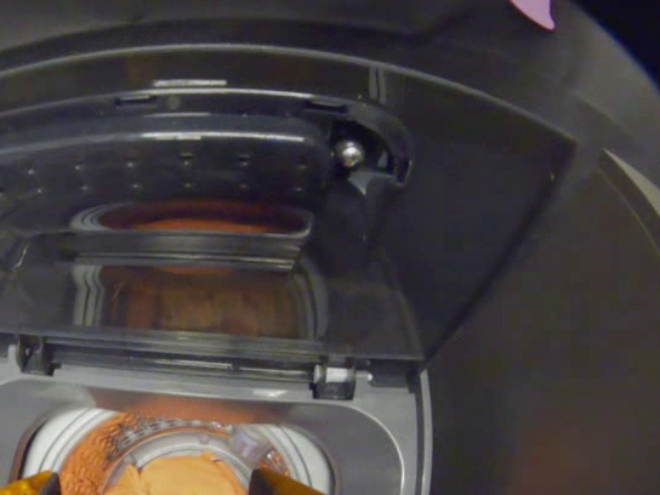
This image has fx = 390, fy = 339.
Q1. Nearer to camera: the top-loading washing machine seen at [407, 454], or the point at [265, 182]?
A1. point at [265, 182]

Q2. How far are the top-loading washing machine seen at [407, 454] and the point at [153, 269] from each other in centimeters?
A2. 20.1

Q3. what is distance between the point at [419, 471] and the point at [265, 182]
Answer in centimeters.
A3. 21.5

